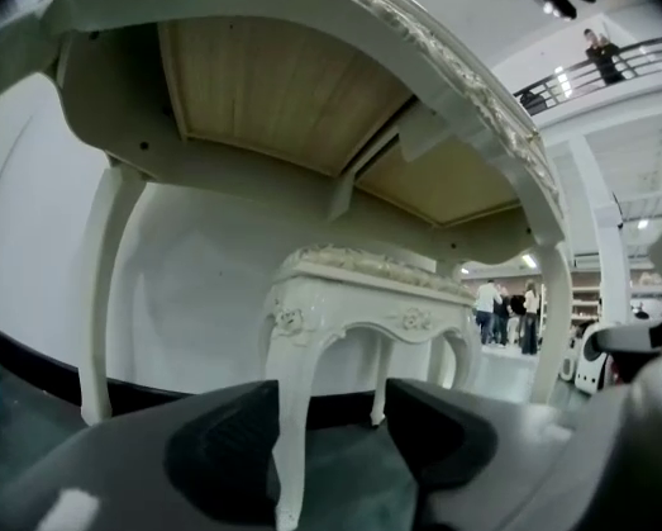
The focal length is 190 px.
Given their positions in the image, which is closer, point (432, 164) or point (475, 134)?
point (475, 134)

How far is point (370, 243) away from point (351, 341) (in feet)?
0.928

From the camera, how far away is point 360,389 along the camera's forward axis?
488mm

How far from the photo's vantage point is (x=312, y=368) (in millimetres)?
159

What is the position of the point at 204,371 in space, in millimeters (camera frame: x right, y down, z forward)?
(-283, 230, 337)

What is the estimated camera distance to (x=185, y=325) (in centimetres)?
33.8

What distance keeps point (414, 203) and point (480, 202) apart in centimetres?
15.7

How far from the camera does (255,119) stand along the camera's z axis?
261mm

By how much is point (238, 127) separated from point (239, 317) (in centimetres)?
37.3

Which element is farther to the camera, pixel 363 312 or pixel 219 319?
pixel 219 319

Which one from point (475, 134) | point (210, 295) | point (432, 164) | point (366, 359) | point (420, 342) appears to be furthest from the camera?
point (366, 359)

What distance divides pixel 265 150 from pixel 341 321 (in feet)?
1.108

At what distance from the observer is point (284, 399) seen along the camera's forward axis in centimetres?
14.6

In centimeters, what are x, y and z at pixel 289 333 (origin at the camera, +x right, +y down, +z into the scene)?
(-3.8, 6.1, 16.2)

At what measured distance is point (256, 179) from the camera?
34.8 centimetres

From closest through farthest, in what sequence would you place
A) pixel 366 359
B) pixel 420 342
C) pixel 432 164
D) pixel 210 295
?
pixel 420 342, pixel 432 164, pixel 210 295, pixel 366 359

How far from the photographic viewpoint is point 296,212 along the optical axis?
387 millimetres

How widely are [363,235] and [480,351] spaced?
0.354 meters

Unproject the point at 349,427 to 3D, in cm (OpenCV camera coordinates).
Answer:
(5.4, 46.0, 43.0)

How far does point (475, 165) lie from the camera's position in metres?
0.274

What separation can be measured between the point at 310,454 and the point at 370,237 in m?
0.533

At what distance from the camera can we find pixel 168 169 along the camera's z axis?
0.922 feet

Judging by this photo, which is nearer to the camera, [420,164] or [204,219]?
[420,164]
